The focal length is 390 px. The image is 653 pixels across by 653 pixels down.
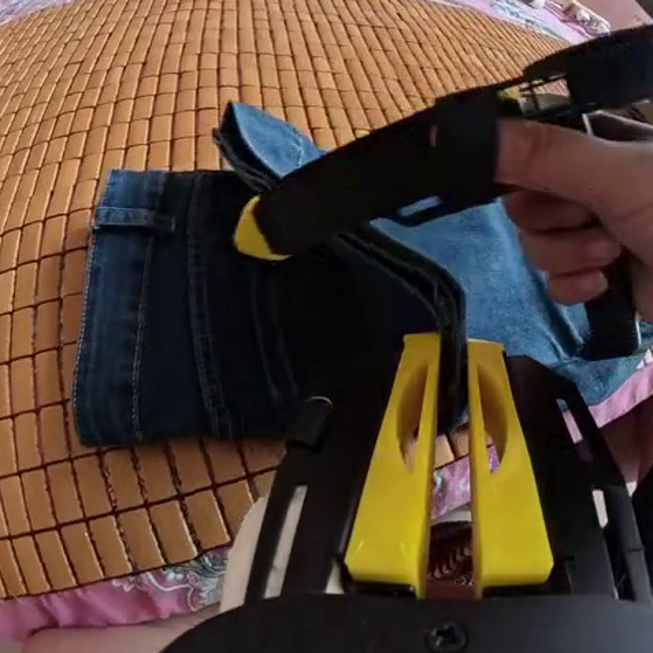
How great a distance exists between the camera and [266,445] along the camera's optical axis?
247mm

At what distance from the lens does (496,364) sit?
100 millimetres

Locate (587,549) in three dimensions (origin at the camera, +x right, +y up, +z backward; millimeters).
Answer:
(43, -41, -50)

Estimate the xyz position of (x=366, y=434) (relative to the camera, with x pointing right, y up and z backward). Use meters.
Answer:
(0.008, -0.025, -0.087)

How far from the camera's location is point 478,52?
0.541m

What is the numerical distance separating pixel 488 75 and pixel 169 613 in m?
0.755

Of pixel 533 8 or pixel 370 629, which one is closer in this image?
pixel 370 629

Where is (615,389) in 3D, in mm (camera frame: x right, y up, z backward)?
(245, -56, -264)

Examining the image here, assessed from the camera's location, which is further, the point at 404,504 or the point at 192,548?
the point at 192,548

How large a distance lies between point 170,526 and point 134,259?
16.3 cm

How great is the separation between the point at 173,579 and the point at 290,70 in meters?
0.505

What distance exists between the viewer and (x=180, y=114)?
1.181 ft

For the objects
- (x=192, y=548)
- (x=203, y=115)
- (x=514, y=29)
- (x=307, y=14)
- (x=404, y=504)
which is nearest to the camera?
(x=404, y=504)

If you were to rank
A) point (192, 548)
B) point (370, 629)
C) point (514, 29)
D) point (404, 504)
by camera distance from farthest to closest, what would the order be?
point (514, 29) > point (192, 548) > point (404, 504) > point (370, 629)

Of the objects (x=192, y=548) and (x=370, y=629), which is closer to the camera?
(x=370, y=629)

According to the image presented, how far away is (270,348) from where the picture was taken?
0.805 ft

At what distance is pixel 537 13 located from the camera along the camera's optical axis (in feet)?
2.501

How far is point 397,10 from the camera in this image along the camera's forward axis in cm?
55.5

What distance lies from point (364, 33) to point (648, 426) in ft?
2.264

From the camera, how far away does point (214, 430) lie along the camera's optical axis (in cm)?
22.4

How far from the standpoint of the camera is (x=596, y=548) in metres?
0.050
